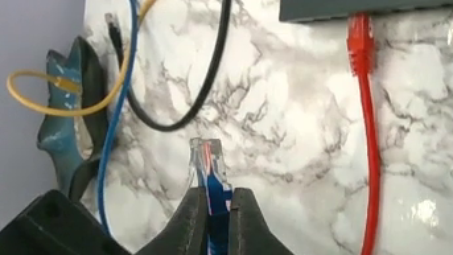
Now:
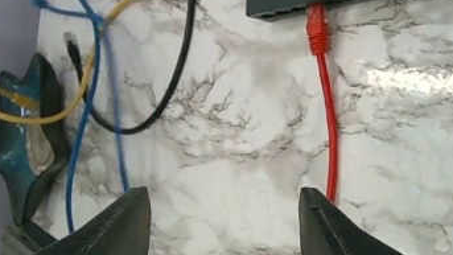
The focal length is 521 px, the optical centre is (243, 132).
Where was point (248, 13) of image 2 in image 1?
[282, 19]
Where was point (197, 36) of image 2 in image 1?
[233, 32]
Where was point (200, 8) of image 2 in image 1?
[236, 1]
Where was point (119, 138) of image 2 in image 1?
[155, 133]
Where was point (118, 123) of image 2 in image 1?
[155, 117]
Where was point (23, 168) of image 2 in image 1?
[70, 150]
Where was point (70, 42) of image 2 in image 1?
[111, 25]
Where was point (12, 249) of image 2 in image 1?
hidden
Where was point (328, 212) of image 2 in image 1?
on the gripper
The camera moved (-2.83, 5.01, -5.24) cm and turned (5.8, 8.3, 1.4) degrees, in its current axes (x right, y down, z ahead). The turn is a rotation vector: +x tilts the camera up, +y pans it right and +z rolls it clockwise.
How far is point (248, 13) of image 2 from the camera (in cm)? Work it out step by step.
Match in image 1: (282, 19)
Lens distortion: small
Corrected for the turn = (282, 19) rotated by (-5.8, -8.3, -1.4) degrees = (204, 73)
Disparity in y = 73 - 13 = 60 px
Pixels from centre = 73 - 132 = -59 px
Depth = (focal length · move down - pixels from centre · move ahead) / disparity = (521 · 5.01 - (-59) · (-5.24)) / 60 = (2610.21 - 309.16) / 60 = 2301.05 / 60 = 38.4 cm
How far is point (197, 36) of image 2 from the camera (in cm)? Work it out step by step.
Match in image 1: (233, 32)
Lens distortion: small
Corrected for the turn = (233, 32) rotated by (-5.8, -8.3, -1.4) degrees = (156, 86)
Disparity in y = 86 - 36 = 50 px
Pixels from centre = 86 - 132 = -46 px
Depth = (focal length · move down - pixels from centre · move ahead) / disparity = (521 · 5.01 - (-46) · (-5.24)) / 50 = (2610.21 - 241.04) / 50 = 2369.17 / 50 = 47.4 cm
